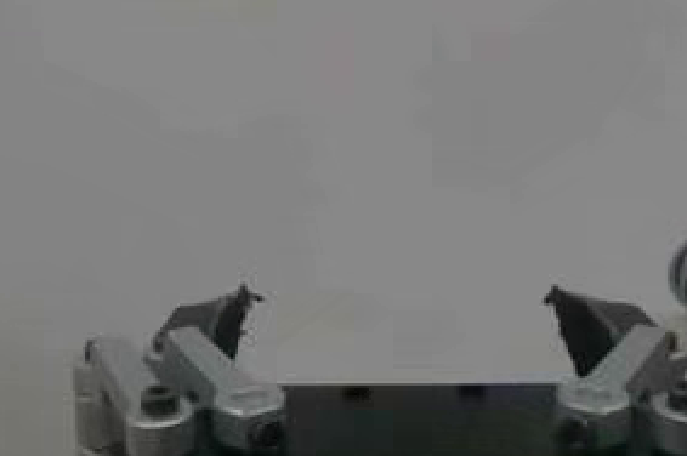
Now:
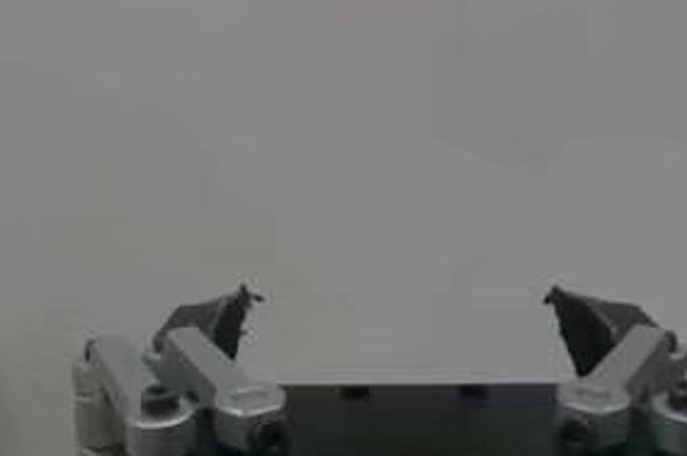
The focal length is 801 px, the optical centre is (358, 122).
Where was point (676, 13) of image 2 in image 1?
[629, 18]
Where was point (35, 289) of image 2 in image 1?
out of view
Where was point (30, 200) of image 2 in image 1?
out of view
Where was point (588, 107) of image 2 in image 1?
[545, 110]
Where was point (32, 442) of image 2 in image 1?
out of view
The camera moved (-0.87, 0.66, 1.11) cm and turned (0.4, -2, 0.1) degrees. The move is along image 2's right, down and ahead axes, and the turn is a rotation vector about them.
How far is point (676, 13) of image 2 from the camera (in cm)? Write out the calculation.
In image 1: (629, 18)
Lens distortion: small
Corrected for the turn = (629, 18) rotated by (-0.4, 2, -0.1) degrees = (660, 22)
Shift in x = 660 - 676 = -16 px
Pixels from centre = 660 - 358 = 302 px
Depth = (focal length * move right - pixels from centre * move ahead) / shift = (801 * (-0.87) - 302 * 1.11) / (-16) = (-696.87 - 335.22) / (-16) = -1032.09 / (-16) = 64.5 cm
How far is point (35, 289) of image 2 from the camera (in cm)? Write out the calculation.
In image 1: out of view, so can't triangulate
Estimated depth ~ 71.5 cm
